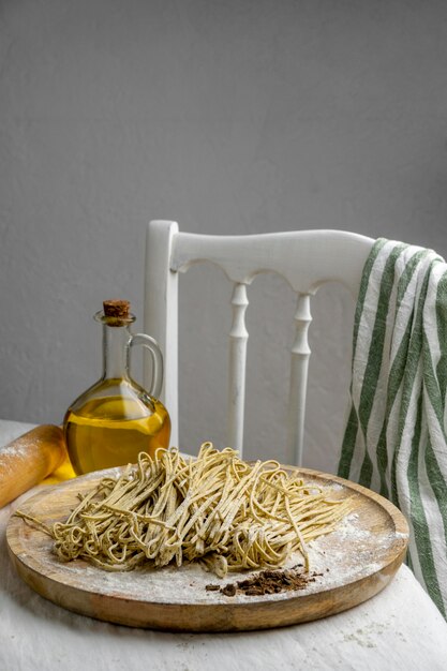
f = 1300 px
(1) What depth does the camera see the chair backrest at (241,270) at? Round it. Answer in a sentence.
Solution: The camera's distance to the chair backrest at (241,270) comes out to 1.7 metres.
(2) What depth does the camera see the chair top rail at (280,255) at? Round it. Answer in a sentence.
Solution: The camera's distance to the chair top rail at (280,255) comes out to 1.7 metres.
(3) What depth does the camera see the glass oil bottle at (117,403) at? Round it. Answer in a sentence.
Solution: The camera's distance to the glass oil bottle at (117,403) comes out to 1.5 metres.
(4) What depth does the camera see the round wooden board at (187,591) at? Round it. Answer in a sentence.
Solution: The camera's distance to the round wooden board at (187,591) comes out to 1.1 metres.
